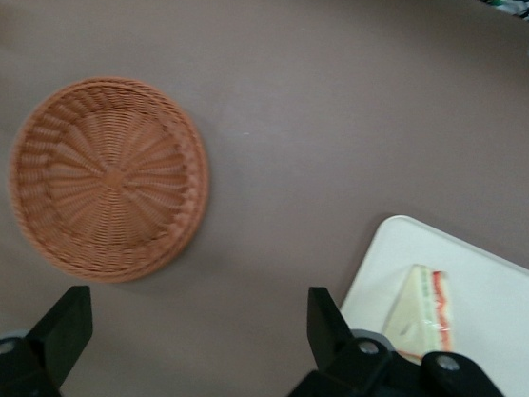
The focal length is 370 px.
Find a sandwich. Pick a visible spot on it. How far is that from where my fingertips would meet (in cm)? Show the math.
Where the fingertips would meet: pixel (202, 291), depth ≈ 16.3 cm
Sandwich: pixel (423, 307), depth ≈ 50.5 cm
Ahead = object depth − fingertip depth = 50.5 − 16.3 = 34.2 cm
Right of the fingertips ≈ 27.9 cm
Down from the fingertips ≈ 13.1 cm
Total distance = √(ahead² + right² + down²) = √(34.2² + 27.9² + 13.1²) = 46.0 cm
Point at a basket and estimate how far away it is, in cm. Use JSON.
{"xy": [108, 178], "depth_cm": 56.7}
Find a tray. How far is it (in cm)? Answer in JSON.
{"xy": [494, 302], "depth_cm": 55.2}
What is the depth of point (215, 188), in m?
0.570
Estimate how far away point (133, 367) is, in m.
0.578
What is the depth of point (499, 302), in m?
0.551
